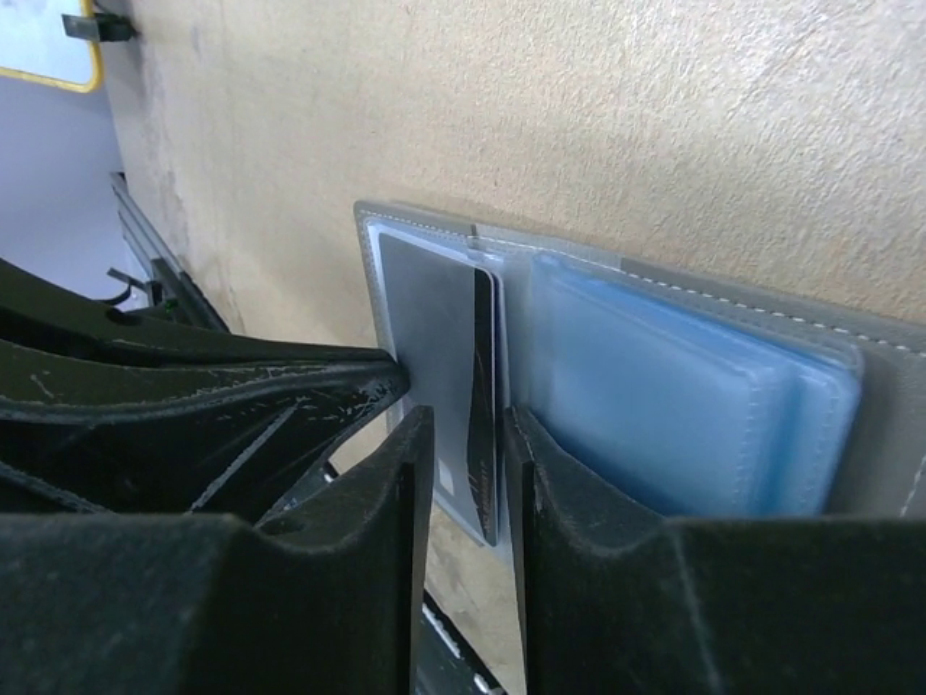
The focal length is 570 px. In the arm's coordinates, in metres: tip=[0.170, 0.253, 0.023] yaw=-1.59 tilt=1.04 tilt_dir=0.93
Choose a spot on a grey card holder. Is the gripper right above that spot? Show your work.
Grey card holder: at (883, 464)
Where the gripper would land: (490, 408)
Gap right in the image ≈ 0.086 m
Gap up in the image ≈ 0.023 m, after correcting for the viewing angle (in raw pixels, the point is below the landing spot)
Image right, in the arm's axes = (cos(yaw), sin(yaw)) = (cos(-1.59), sin(-1.59)) = (-0.019, -1.000)
Image up, in the arm's axes = (-sin(yaw), cos(yaw)) = (1.000, -0.019)
Move = gap right * image right + gap up * image up = 0.086 * (-0.019, -1.000) + 0.023 * (1.000, -0.019) = (0.021, -0.086) m
Target = tip + move = (0.170, 0.253) + (0.021, -0.086) = (0.191, 0.167) m
Length of the move = sqrt(0.021^2 + (-0.086)^2) = 0.089 m
Lined up (within 0.02 m)? 0.089 >= 0.02, so no
